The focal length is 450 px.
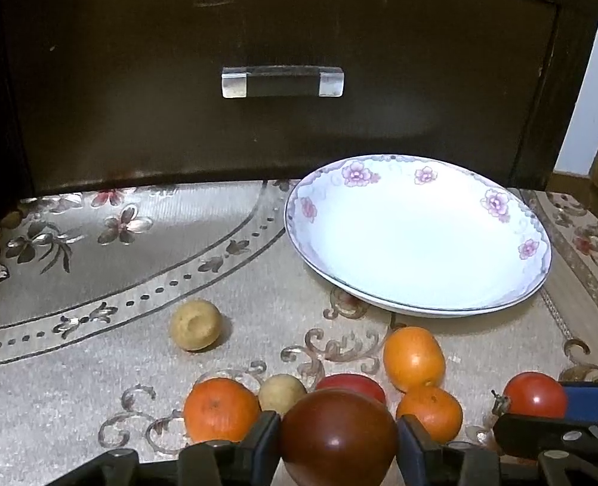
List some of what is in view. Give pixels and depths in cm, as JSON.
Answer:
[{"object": "dark tomato", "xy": [338, 446], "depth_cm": 12.4}]

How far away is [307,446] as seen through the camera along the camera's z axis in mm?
126

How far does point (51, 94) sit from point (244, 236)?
0.655ft

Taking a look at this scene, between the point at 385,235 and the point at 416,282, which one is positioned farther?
the point at 385,235

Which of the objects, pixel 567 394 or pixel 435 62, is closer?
pixel 567 394

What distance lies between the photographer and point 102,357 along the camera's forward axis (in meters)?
0.22

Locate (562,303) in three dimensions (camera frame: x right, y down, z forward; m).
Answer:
(0.182, 0.036, 0.267)

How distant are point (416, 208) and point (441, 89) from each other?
10.5 centimetres

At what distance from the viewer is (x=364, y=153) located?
371 millimetres

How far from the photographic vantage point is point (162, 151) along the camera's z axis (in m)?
0.35

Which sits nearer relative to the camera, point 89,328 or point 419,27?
point 89,328

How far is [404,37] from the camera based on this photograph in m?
0.31

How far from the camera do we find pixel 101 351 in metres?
0.23

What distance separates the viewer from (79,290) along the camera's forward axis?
26.6cm

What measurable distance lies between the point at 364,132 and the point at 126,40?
203 mm

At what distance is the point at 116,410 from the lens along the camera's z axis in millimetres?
197

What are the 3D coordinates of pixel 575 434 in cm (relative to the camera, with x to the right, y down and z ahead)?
(9.0, 5.9, 11.4)

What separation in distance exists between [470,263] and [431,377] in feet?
0.38
